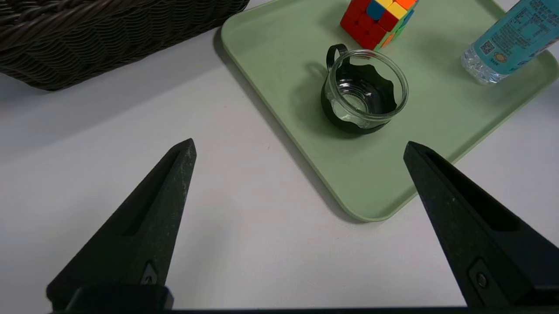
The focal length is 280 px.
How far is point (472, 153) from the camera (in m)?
0.310
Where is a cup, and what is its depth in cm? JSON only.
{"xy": [364, 99], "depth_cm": 29.5}
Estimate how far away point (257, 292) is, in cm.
22.6
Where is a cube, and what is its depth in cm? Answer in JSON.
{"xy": [375, 18], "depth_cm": 30.3}
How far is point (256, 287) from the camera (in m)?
0.228
